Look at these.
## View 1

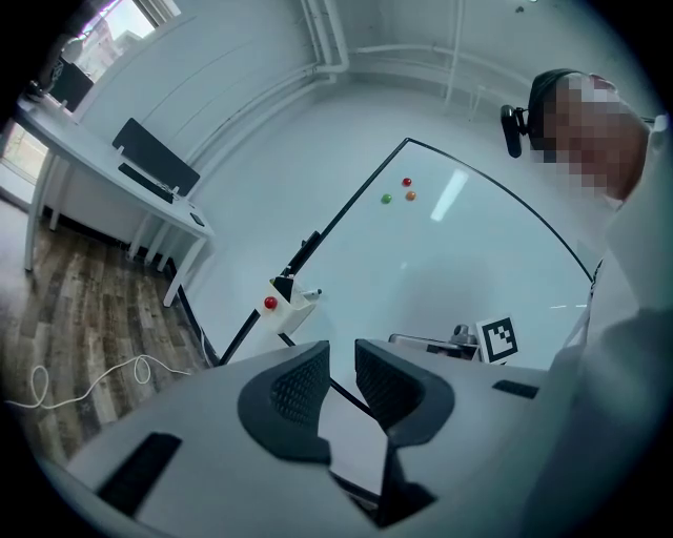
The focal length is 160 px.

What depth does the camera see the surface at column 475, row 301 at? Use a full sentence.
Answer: The distance from the camera to the surface at column 475, row 301 is 0.354 m.
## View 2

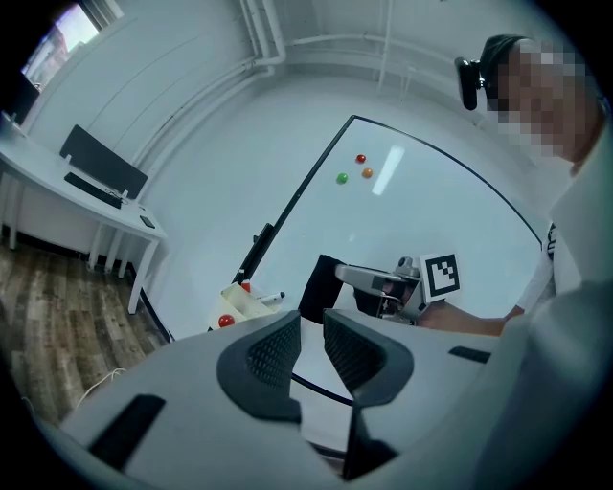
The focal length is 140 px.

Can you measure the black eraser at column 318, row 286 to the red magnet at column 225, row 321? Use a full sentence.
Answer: The vector from the black eraser at column 318, row 286 to the red magnet at column 225, row 321 has a length of 0.191 m.
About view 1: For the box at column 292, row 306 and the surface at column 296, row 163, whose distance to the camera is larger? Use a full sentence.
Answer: When the box at column 292, row 306 and the surface at column 296, row 163 are compared by camera distance, the farther is the surface at column 296, row 163.
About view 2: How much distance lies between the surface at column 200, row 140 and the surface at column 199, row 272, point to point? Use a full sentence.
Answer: The distance separating the surface at column 200, row 140 and the surface at column 199, row 272 is roughly 1.377 m.
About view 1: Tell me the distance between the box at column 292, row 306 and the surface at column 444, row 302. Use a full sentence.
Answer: The distance from the box at column 292, row 306 to the surface at column 444, row 302 is 0.393 m.
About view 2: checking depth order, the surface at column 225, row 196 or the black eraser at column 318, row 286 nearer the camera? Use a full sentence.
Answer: Of the surface at column 225, row 196 and the black eraser at column 318, row 286, the lower depth value goes to the black eraser at column 318, row 286.
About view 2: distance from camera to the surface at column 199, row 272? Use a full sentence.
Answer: The estimated depth of the surface at column 199, row 272 from the camera is 0.405 m.
